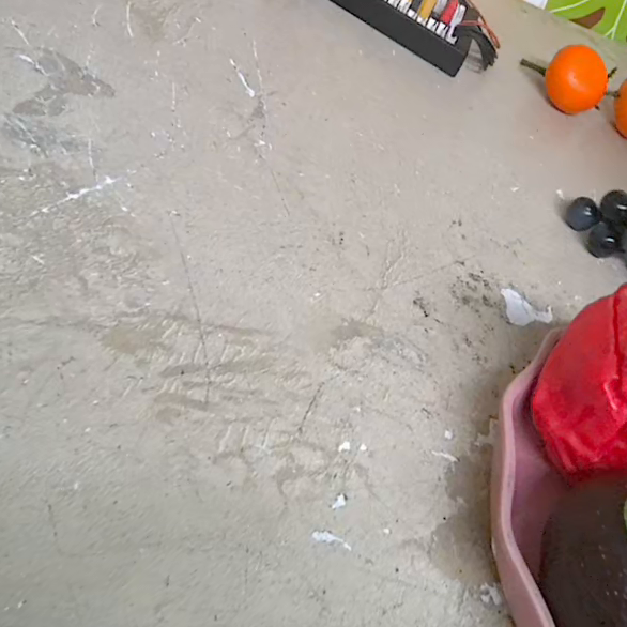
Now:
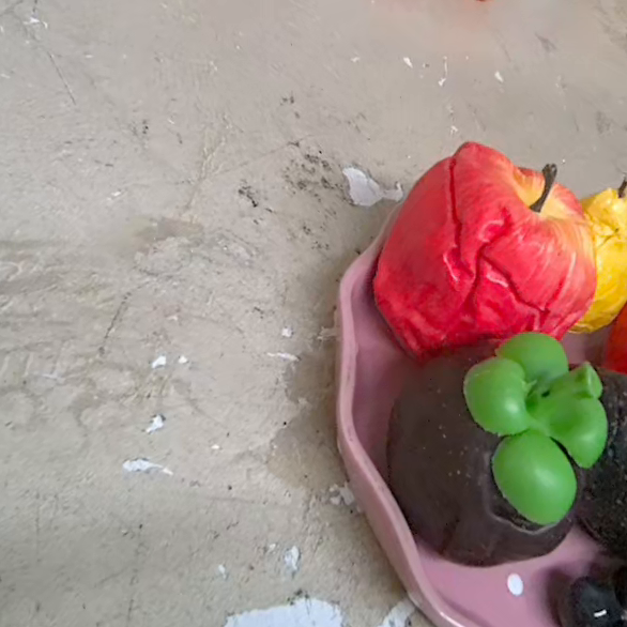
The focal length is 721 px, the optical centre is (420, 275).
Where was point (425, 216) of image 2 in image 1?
[586, 346]
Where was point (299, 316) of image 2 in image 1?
[459, 420]
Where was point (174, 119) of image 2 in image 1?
[365, 233]
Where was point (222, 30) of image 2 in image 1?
[405, 158]
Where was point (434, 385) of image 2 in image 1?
[593, 506]
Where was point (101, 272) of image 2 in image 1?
[303, 362]
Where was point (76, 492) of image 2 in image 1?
[276, 552]
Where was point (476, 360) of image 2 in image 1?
out of view
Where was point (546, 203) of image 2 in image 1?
out of view
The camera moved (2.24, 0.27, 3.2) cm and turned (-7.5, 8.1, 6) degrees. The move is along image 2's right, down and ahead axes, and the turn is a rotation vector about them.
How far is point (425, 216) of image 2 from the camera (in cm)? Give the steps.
In image 1: (586, 346)
Lens distortion: small
Without the rotation = (586, 346) rotated by (7.5, -8.1, -6) degrees = (483, 239)
Shift in x = 483 − 425 = 58 px
Pixels from centre = 483 − 420 = 63 px
Depth = (focal length × move right − pixels from centre × move ahead) ÷ shift = (721 × 2.24 − 63 × 3.2) ÷ 58 = (1615.04 − 201.6) ÷ 58 = 1413.44 ÷ 58 = 24.4 cm
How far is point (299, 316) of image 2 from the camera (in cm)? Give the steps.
In image 1: (459, 420)
Lens distortion: small, but non-square pixels can throw off triangulation
Estimated depth ≈ 26.0 cm
